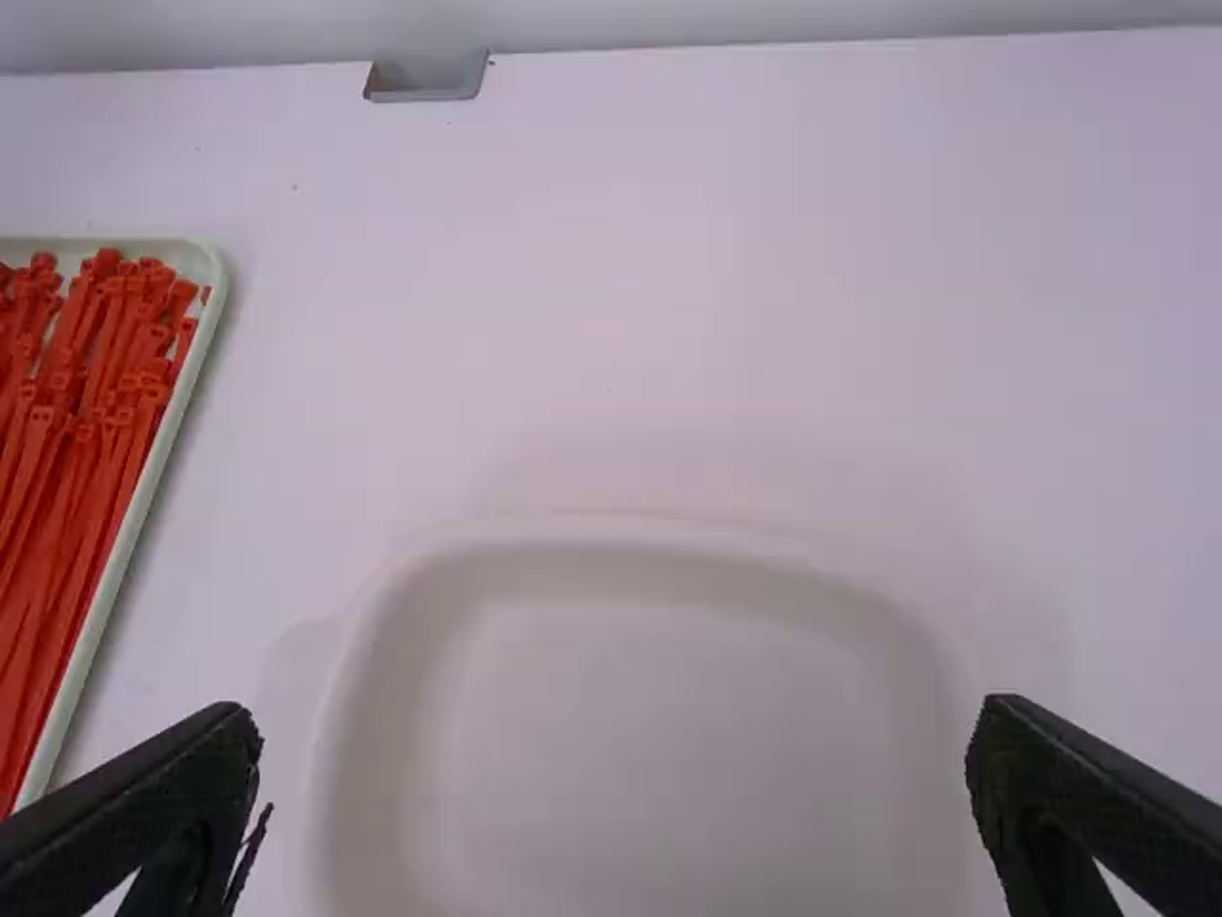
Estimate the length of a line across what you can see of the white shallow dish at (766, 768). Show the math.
Actual size ≈ 18.4 cm
Edges: (321, 716), (948, 716)
Size in the image = 948 - 321 = 627 px
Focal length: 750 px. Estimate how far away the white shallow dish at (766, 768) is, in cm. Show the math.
Distance = focal length * actual size / size in the image = 750 * 18.4 / 627 = 22.0 cm
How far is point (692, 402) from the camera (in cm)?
29.1
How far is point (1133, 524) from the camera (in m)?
0.25
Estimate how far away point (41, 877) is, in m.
0.06
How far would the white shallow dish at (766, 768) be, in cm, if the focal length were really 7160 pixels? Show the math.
Distance = focal length * actual size / size in the image = 7160 * 18.4 / 627 = 210.1 cm
